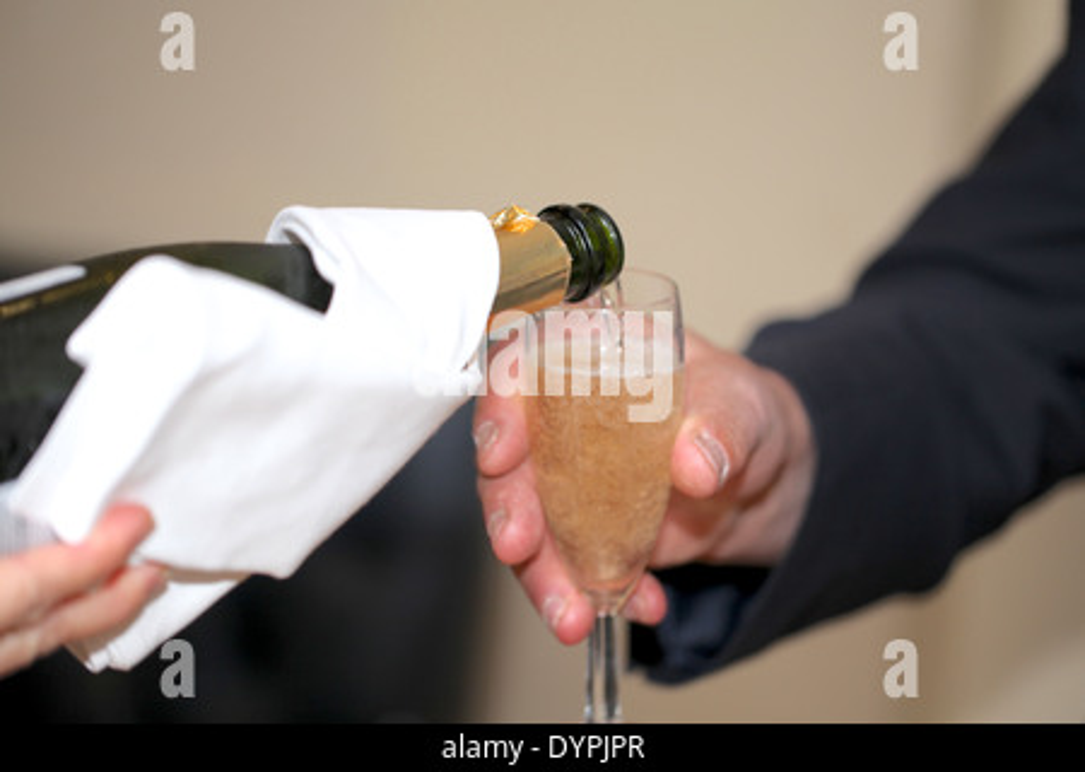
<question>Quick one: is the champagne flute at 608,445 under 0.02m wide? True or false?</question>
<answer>False</answer>
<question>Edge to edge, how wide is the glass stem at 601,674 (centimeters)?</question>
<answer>1.0cm</answer>
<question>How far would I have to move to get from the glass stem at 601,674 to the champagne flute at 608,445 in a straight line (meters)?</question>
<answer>0.098m</answer>
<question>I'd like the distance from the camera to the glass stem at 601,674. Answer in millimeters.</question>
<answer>606mm</answer>
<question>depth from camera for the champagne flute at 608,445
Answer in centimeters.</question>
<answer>56.7cm</answer>
